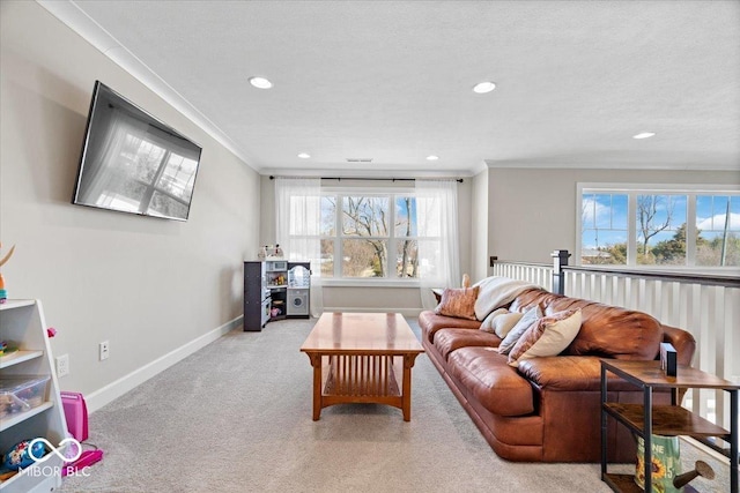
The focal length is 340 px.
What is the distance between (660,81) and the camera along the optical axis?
268 cm

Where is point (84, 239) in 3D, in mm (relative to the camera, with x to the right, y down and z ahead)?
(-1817, -44, 2191)

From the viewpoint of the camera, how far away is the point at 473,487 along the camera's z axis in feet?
5.37

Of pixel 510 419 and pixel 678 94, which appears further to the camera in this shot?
pixel 678 94

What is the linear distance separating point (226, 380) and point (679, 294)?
337 centimetres

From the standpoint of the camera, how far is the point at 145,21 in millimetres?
2033

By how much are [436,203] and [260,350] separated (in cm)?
357

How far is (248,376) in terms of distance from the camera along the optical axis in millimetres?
2973

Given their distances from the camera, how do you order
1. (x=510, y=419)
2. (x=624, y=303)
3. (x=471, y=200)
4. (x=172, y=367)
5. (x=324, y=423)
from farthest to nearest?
1. (x=471, y=200)
2. (x=172, y=367)
3. (x=624, y=303)
4. (x=324, y=423)
5. (x=510, y=419)

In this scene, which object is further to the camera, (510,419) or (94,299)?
(94,299)

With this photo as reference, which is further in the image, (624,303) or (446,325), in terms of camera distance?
(446,325)

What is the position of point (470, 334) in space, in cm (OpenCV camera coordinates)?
(86, 76, 296)

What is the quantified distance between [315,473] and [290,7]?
2.46 metres

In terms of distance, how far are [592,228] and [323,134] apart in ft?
14.0

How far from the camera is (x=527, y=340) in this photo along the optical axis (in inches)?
82.0

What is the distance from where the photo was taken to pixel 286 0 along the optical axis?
184 centimetres

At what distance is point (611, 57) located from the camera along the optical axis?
2352 mm

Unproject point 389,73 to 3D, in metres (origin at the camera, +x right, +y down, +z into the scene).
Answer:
(0.14, -1.30, 2.57)

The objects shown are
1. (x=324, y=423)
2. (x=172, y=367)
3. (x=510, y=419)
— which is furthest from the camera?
(x=172, y=367)

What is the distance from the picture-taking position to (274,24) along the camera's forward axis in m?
2.03

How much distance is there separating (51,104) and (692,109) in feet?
16.3

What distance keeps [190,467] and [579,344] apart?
2.25 metres

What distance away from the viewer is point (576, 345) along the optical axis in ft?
6.73
